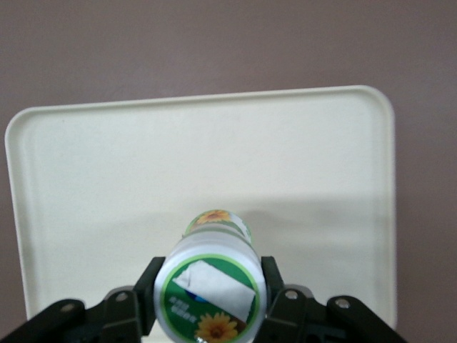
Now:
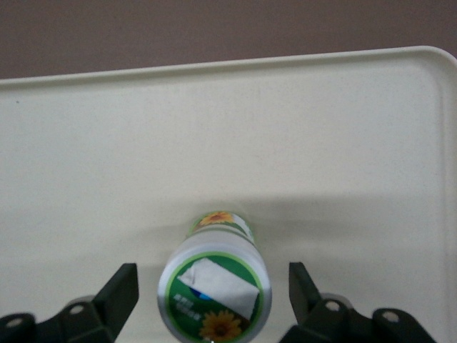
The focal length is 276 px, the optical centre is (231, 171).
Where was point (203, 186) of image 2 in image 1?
[196, 185]
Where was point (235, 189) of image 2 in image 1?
[220, 188]
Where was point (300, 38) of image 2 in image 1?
[270, 77]
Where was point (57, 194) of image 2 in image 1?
[90, 188]
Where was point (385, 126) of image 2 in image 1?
[333, 143]
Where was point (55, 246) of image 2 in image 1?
[88, 227]
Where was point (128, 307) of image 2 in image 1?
on the gripper
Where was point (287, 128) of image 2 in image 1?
[259, 144]
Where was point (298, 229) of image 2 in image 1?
[266, 218]
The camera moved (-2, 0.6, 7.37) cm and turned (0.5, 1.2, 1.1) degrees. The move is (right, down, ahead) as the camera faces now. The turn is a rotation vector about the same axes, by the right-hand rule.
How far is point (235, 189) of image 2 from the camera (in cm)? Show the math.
Same point in image 1: (220, 188)
Lens distortion: small
With the camera's turn undone = (220, 188) rotated by (-0.5, -1.2, -1.1) degrees = (215, 191)
Parallax in x = 215 - 235 = -20 px
Pixels from centre = 215 - 231 = -16 px
Depth = (focal length × move right - pixels from centre × move ahead) / parallax = (276 × (-2) - (-16) × 7.37) / (-20) = (-552 - (-117.92)) / (-20) = -434.08 / (-20) = 21.7 cm
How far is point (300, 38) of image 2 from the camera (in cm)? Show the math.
Same point in image 1: (270, 77)
Lens distortion: small
With the camera's turn undone = (270, 77) rotated by (-0.5, -1.2, -1.1) degrees = (262, 79)
Parallax in y = 79 - 38 = 41 px
Pixels from centre = 79 - 171 = -92 px
Depth = (focal length × move down - pixels from centre × move ahead) / parallax = (276 × 0.6 - (-92) × 7.37) / 41 = (165.6 - (-678.04)) / 41 = 843.64 / 41 = 20.6 cm
